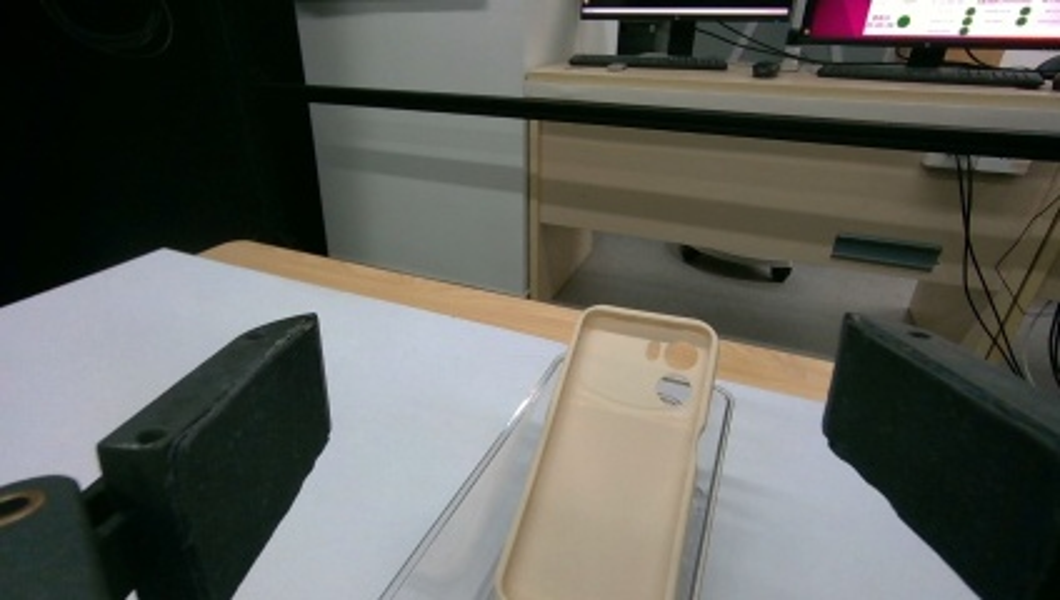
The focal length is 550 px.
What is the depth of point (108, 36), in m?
1.22
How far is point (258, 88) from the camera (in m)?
1.41
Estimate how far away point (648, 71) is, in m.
1.43
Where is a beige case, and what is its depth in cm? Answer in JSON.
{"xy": [601, 518], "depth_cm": 26.1}
